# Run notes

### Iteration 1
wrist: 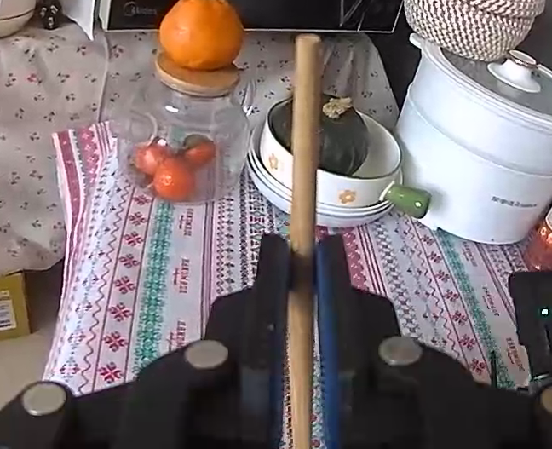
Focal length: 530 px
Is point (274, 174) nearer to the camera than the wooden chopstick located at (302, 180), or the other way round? The wooden chopstick located at (302, 180)
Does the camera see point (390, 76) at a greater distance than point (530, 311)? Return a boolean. True
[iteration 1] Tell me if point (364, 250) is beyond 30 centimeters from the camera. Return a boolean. True

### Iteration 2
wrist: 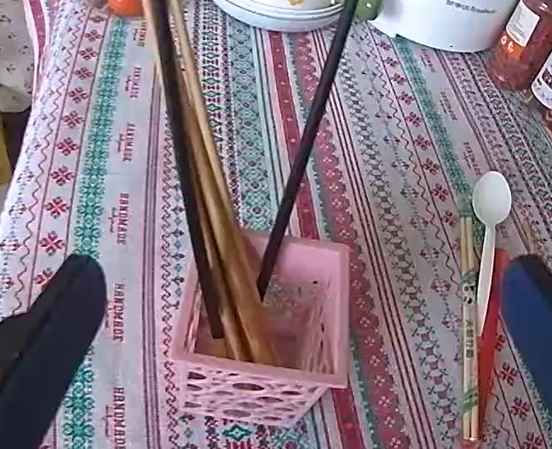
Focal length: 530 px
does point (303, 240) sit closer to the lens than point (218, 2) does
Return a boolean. True
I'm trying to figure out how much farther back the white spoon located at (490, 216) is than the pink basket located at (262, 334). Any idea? 15.1 centimeters
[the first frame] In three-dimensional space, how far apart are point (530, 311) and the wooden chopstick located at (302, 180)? 16.5 centimeters
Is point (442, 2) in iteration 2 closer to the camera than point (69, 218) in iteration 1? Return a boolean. True
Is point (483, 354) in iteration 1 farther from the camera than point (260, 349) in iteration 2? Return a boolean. True
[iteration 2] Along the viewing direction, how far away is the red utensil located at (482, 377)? 33.5 centimeters
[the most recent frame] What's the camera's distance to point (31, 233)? 33.7 centimeters
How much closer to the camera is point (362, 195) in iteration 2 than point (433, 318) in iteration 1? 6.3 centimeters
